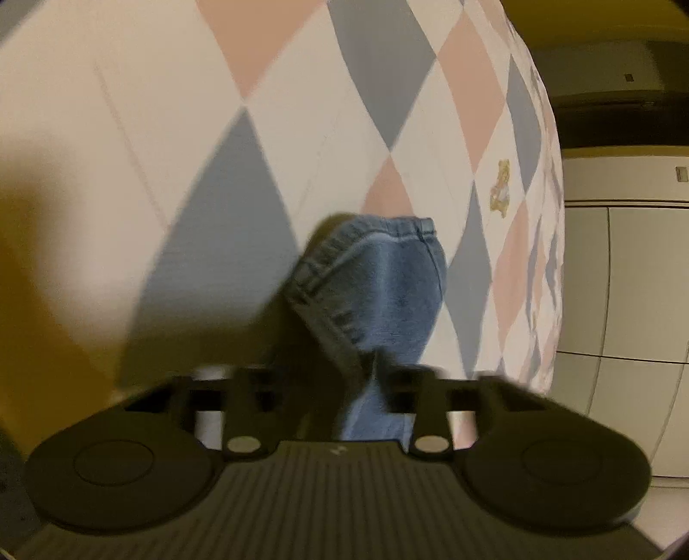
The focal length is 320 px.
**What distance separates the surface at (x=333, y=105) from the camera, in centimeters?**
It's 18.3 cm away.

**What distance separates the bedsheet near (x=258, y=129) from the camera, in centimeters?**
It's 14.7 cm away.

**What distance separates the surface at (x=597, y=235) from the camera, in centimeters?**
It's 138.5 cm away.

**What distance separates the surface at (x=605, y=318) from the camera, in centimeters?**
It's 138.6 cm away.

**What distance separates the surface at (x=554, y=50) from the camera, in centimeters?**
It's 195.8 cm away.

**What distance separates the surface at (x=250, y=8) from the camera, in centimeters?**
It's 13.3 cm away.

